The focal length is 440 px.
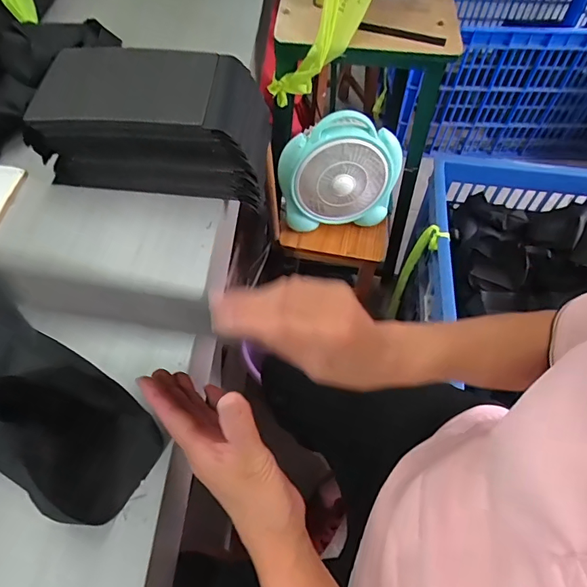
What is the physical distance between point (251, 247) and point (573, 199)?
2.556ft

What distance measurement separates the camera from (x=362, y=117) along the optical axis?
31.29 inches

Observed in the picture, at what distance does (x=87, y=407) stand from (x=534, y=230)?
936 millimetres

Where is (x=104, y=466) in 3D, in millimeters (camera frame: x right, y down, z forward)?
(-167, 152, 390)

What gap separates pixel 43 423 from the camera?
357 mm

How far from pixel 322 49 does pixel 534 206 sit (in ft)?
2.114

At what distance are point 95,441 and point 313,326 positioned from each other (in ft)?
0.736

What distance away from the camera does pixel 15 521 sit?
418mm

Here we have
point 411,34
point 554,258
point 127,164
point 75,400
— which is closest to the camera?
point 75,400

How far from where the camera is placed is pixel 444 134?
1.585m

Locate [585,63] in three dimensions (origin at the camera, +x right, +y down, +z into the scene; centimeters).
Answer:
(89.1, -70.3, 135.4)

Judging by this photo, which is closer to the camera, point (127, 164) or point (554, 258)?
point (127, 164)

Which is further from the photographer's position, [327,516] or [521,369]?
[327,516]

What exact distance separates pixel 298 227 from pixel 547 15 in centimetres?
168.9

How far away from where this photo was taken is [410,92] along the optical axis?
143.1cm

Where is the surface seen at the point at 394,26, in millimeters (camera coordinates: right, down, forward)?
(189, -498, 828)

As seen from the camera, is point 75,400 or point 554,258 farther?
point 554,258

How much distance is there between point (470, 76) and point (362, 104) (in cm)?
48.9

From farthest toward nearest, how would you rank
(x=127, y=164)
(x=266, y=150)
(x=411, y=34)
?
(x=411, y=34) → (x=266, y=150) → (x=127, y=164)

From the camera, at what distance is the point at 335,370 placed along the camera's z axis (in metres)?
0.348

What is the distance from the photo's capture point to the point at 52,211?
606 mm

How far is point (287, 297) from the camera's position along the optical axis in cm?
33.3

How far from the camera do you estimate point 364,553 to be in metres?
0.433
